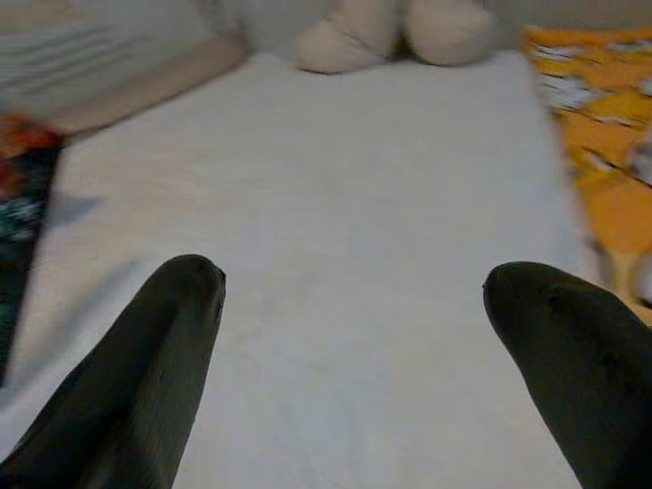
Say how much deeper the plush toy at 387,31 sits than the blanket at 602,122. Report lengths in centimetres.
38.8 cm
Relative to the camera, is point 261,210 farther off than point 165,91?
no
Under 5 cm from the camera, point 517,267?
no
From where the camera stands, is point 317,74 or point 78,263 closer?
point 78,263
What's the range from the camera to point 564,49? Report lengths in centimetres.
85.9 cm
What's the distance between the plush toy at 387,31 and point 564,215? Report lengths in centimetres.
70.5 cm
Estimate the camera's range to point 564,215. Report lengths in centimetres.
40.9 cm
